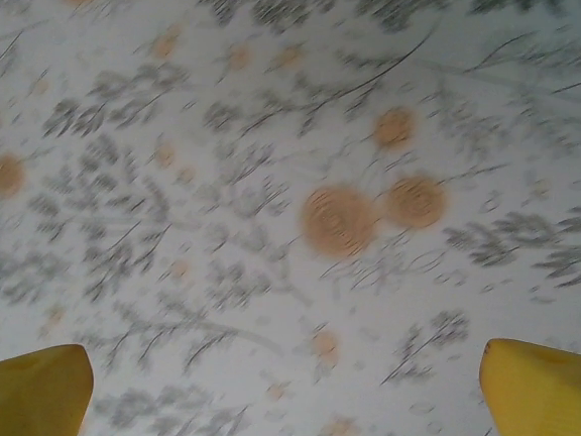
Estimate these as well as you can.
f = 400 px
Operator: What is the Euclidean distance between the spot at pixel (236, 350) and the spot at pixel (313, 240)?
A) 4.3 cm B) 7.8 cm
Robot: B
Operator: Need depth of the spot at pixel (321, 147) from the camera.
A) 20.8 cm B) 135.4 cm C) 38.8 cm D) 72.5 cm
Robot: A
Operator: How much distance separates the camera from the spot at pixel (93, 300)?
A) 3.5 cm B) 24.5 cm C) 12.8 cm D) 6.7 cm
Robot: B
